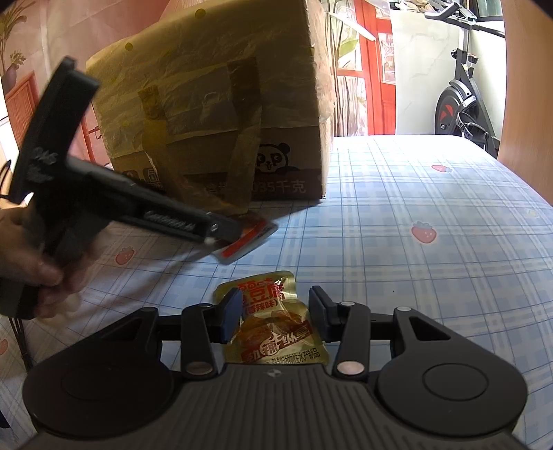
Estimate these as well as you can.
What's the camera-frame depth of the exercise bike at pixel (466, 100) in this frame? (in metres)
About 0.811 m.
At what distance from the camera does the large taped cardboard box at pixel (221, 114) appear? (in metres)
About 0.228 m.
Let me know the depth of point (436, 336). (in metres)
About 0.066 m.
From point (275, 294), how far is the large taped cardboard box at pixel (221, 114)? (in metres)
About 0.181 m.
